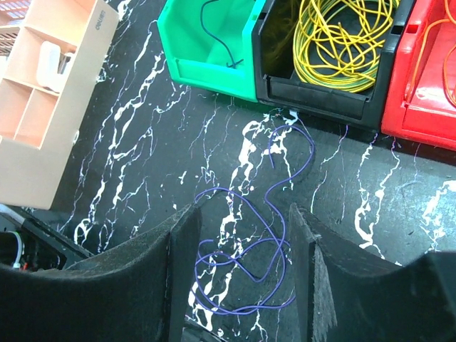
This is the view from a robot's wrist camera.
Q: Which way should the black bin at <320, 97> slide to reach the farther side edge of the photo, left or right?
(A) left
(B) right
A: (A) left
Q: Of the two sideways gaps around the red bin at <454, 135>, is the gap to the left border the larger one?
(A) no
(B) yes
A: (B) yes
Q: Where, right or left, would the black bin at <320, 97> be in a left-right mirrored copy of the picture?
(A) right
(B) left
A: (B) left
